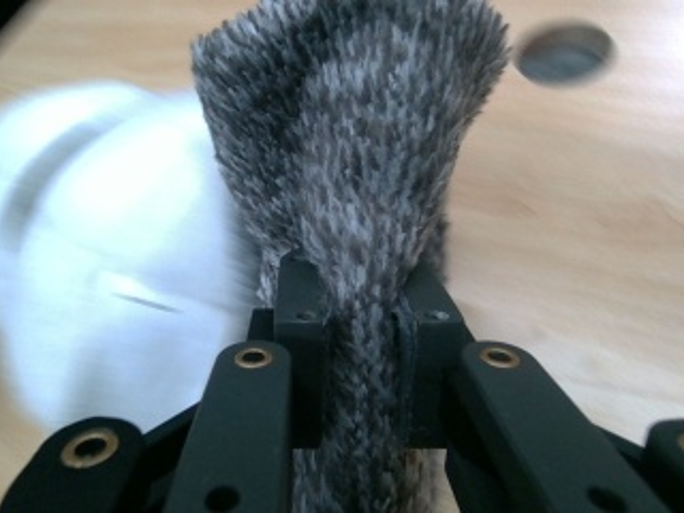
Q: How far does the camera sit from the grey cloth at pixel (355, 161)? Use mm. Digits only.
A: 88
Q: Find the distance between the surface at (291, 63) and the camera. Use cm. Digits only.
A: 8.9
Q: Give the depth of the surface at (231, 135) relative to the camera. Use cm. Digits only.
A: 9.5
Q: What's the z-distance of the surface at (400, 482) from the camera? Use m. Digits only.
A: 0.087
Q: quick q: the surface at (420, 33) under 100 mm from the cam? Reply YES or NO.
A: YES.
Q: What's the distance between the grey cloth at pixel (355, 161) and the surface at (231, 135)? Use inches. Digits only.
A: 1.1
